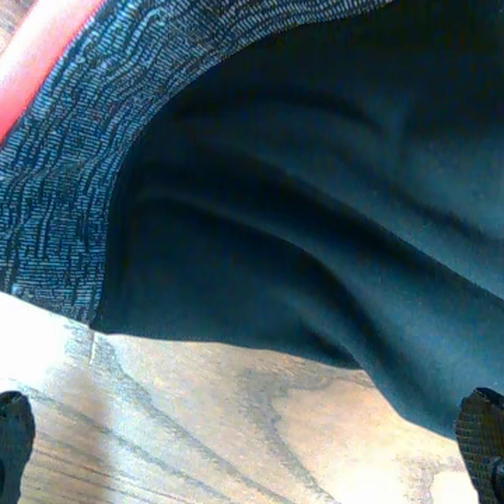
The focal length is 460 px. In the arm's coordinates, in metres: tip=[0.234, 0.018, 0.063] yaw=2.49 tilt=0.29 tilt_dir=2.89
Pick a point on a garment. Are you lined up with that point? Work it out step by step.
Garment: at (388, 214)
Spot straight below the gripper: (188, 278)
Offset right in the picture: about 0.077 m
Offset up in the picture: about 0.020 m
Picture right, in the arm's axes = (cos(yaw), sin(yaw)) = (cos(2.49), sin(2.49)) = (-0.795, 0.606)
Picture up, in the arm's axes = (-sin(yaw), cos(yaw)) = (-0.606, -0.795)
Move = offset right * picture right + offset up * picture up = 0.077 * (-0.795, 0.606) + 0.020 * (-0.606, -0.795) = (-0.073, 0.031) m
Target = tip + move = (0.234, 0.018) + (-0.073, 0.031) = (0.161, 0.049) m
Distance to move = sqrt((-0.073)^2 + 0.031^2) = 0.079 m
Lined up (within 0.02 m)? 0.079 >= 0.02, so no
